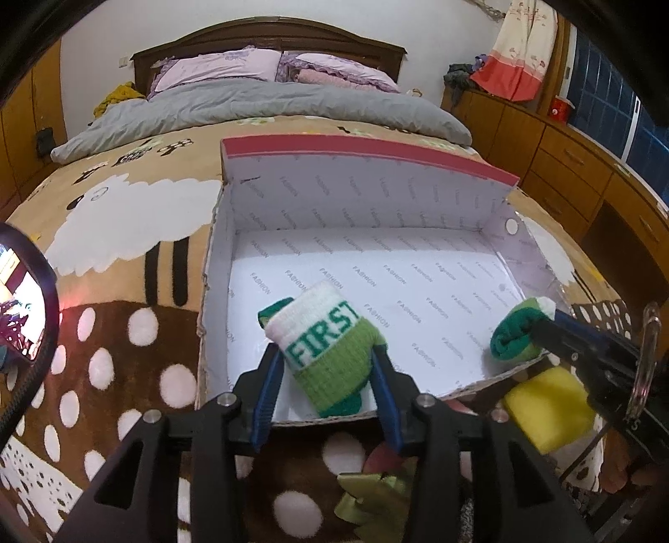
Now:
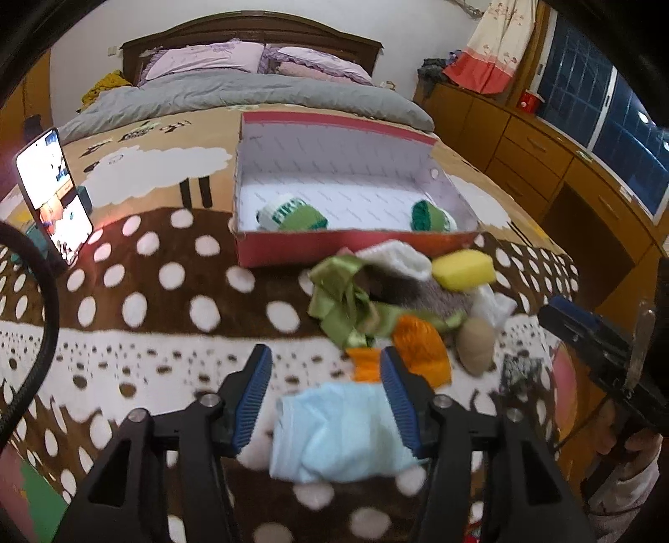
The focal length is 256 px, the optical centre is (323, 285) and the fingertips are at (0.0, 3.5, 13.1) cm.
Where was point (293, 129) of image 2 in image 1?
[309, 162]
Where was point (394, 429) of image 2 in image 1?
out of view
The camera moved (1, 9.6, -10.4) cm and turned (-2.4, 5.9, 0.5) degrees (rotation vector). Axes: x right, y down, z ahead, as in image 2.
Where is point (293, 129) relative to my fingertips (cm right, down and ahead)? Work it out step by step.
Same point in image 1: (309, 162)
Lens distortion: too large to triangulate
Estimated depth ≈ 27.0 cm
Right of the camera ≈ -3.7 cm
Down from the camera ≈ -19.2 cm
Offset = (right, down, depth) - fingertips = (-3.7, -19.2, 27.0) - (0.0, 3.5, 13.1) = (-3.7, -22.7, 13.9) cm
Between the fingers? no
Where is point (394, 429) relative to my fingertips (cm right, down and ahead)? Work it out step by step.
Same point in image 1: out of view, so can't triangulate
Estimated depth ≈ 13.3 cm
Right of the camera ≈ 4.3 cm
Down from the camera ≈ 8.7 cm
Offset = (right, down, depth) - fingertips = (4.3, 8.7, 13.3) - (0.0, 3.5, 13.1) = (4.3, 5.2, 0.2) cm
Between the fingers? no
